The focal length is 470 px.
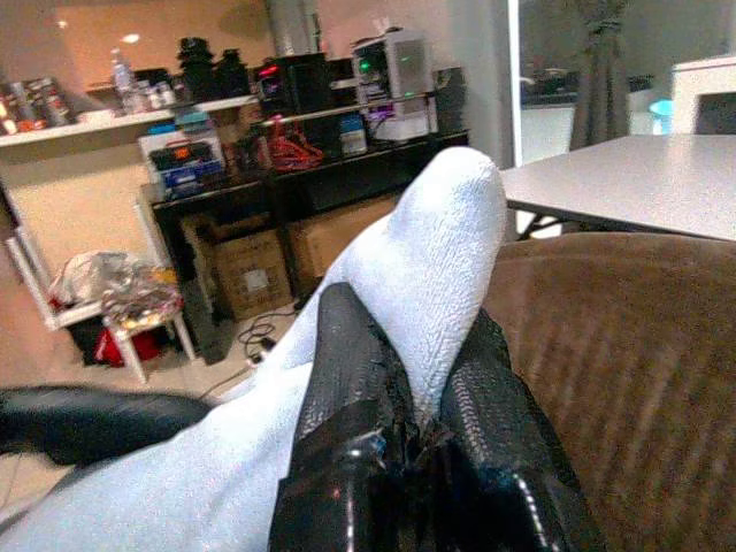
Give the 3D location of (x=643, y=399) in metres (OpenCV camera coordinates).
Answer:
(0.310, 0.144, 0.520)

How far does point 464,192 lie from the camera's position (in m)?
0.071

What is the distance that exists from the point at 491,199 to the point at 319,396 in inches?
1.55

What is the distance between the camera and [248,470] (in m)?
0.084

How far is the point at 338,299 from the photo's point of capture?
8.3cm

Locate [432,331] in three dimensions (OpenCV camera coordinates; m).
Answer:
(0.009, 0.009, 0.066)

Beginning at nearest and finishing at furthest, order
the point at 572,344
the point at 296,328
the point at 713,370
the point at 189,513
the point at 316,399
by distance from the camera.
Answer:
1. the point at 316,399
2. the point at 189,513
3. the point at 296,328
4. the point at 713,370
5. the point at 572,344

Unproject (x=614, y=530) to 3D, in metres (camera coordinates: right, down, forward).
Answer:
(0.294, 0.309, 0.550)

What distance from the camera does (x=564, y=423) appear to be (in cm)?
60.1

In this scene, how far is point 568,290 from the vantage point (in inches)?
24.47

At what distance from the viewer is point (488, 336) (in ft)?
0.238

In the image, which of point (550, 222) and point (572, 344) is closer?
point (572, 344)

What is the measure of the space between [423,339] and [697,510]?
1.835 ft

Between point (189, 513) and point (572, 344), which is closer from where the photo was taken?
point (189, 513)

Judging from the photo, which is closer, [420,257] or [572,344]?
[420,257]

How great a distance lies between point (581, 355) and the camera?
0.588 metres

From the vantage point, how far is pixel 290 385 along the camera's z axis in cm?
9.5

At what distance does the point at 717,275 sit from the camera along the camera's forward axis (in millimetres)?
506

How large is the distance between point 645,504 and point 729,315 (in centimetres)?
22.5

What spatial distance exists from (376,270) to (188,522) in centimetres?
5.9

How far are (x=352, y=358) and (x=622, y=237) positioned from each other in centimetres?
66.2

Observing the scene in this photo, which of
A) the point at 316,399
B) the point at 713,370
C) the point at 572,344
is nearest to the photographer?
the point at 316,399

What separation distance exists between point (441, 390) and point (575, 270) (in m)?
0.624
